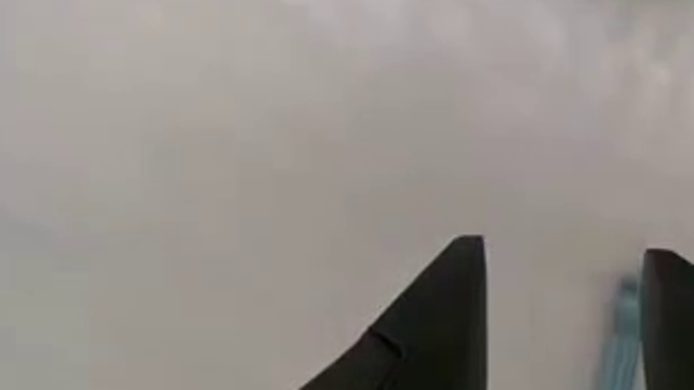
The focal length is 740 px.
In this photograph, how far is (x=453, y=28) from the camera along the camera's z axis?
198mm

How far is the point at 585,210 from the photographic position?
0.203m

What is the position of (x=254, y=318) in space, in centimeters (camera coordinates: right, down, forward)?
(-2.4, 3.3, 21.4)

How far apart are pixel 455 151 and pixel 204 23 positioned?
0.075 m

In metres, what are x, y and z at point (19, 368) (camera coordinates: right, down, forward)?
(-0.085, 0.046, 0.222)

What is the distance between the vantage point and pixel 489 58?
0.198 meters

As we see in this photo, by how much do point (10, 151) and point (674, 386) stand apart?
0.184 m

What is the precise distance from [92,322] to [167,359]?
0.022 metres

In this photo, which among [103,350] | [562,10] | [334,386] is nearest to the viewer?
[334,386]

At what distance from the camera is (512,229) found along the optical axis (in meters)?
0.205

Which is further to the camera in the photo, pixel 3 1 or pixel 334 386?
pixel 3 1

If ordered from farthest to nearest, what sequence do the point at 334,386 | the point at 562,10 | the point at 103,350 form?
the point at 103,350
the point at 562,10
the point at 334,386

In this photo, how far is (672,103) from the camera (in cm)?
19.5

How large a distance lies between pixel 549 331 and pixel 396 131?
0.072 metres

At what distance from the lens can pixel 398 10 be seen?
19.9 cm

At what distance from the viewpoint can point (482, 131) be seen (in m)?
0.202

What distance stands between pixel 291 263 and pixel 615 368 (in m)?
0.097

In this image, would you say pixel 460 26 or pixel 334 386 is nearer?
pixel 334 386

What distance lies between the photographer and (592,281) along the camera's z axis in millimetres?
205

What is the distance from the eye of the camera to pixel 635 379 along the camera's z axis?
0.684 ft

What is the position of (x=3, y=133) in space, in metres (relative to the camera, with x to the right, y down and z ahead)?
(-0.088, -0.017, 0.216)

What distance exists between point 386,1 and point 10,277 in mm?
124
